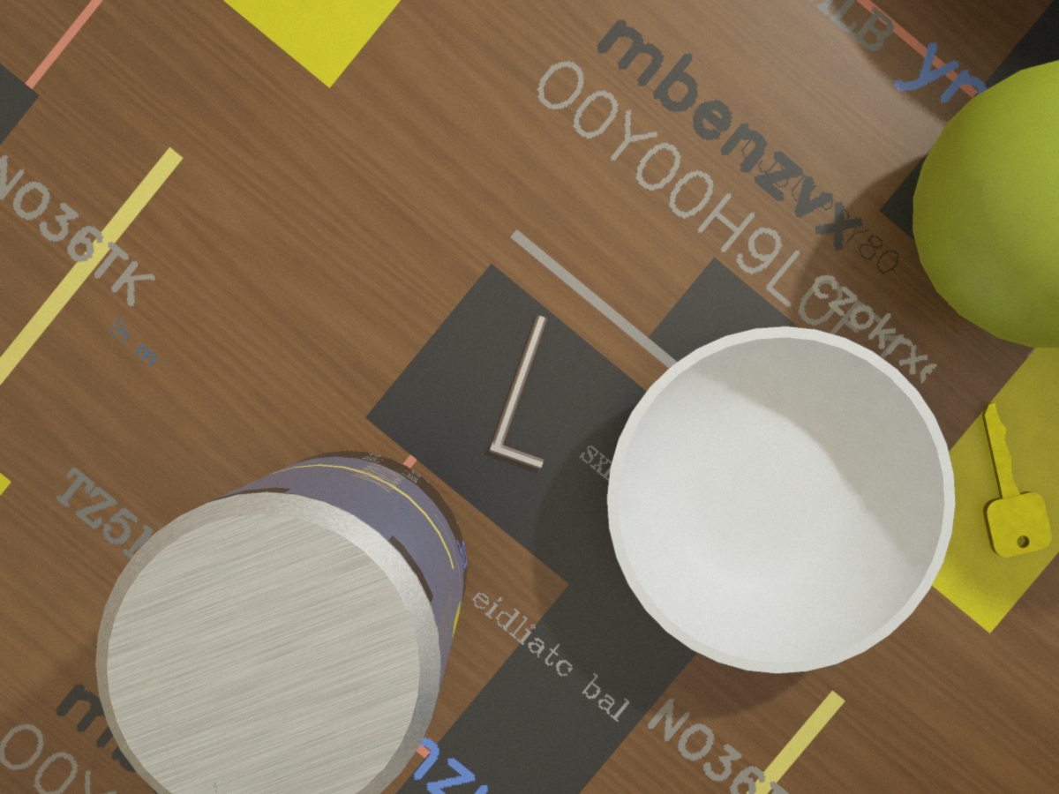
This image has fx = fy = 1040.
Input: With the gripper opened to 13 centimeters, will the bowl near (x=781, y=499) fit between the fingers? True or false?
Output: True
Input: When you look at this picture and think about how far things are from the camera, which would you say is nearer, the key near (x=1011, y=504) or the can near (x=286, y=632)?
Output: The can
Input: Measure the key near (x=1011, y=504) to the hex key near (x=514, y=399), straight line. In cm, please.
Output: About 16 centimeters
Input: distance camera the bowl near (x=781, y=499)
In cm, please.
Output: About 32 centimeters
